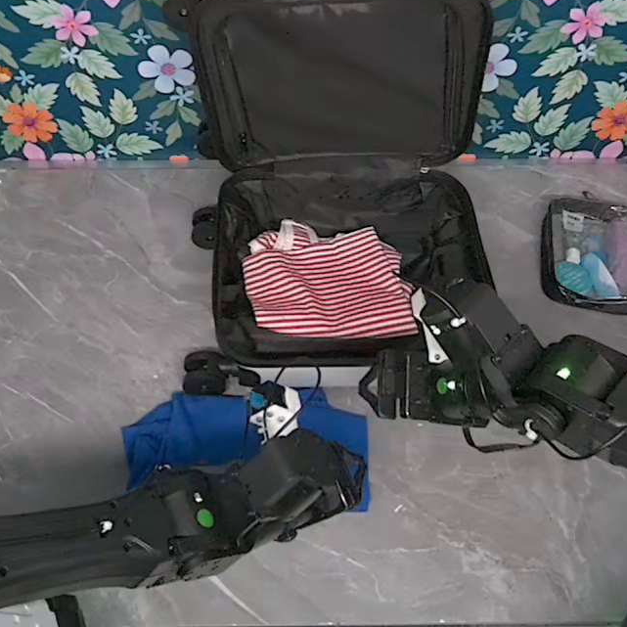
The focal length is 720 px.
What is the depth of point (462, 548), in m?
0.837
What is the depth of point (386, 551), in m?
0.836
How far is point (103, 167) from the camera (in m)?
1.251
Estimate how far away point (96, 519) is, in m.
0.530
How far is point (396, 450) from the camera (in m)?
0.902
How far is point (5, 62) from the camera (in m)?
1.104
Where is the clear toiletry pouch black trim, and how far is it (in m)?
(595, 252), 1.095 m
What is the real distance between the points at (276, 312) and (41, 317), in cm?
35.3
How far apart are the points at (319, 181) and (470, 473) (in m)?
0.449
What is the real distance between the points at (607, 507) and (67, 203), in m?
0.894
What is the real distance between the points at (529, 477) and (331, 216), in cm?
46.1
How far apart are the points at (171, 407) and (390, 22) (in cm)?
55.6
